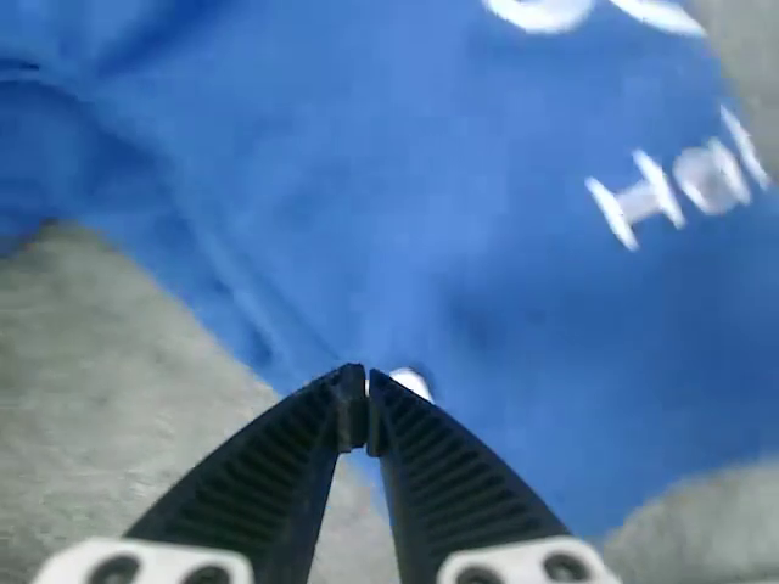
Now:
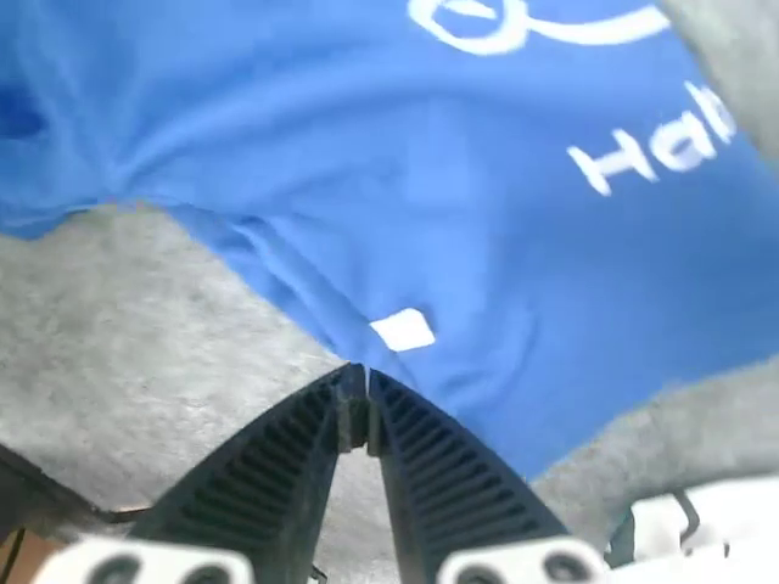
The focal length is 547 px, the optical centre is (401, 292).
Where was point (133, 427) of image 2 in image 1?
[68, 507]
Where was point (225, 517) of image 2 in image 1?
on the gripper
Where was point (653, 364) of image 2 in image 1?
[670, 450]
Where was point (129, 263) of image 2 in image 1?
[83, 314]
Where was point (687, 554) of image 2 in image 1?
out of view
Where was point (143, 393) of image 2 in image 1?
[85, 467]
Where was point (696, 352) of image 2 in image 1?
[717, 438]
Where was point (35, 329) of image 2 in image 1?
out of view
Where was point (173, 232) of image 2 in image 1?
[140, 281]
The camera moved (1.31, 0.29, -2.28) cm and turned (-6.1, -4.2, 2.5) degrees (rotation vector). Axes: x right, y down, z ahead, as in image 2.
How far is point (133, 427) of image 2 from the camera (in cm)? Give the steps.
Match in image 1: (68, 507)
Lens distortion: small
Corrected for the turn = (68, 507) rotated by (6.1, 4.2, -2.5) degrees = (139, 448)
Parallax in y = 448 − 427 = 21 px
Pixels from centre = 448 − 292 = 156 px
Depth = (focal length × move down − pixels from centre × move ahead) ÷ parallax = (547 × 0.29 − 156 × (-2.28)) ÷ 21 = (158.63 − (-355.68)) ÷ 21 = 514.31 ÷ 21 = 24.5 cm
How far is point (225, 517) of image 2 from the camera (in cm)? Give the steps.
Match in image 1: it moves with the camera, so can't triangulate
Depth by eye ≈ 8.3 cm
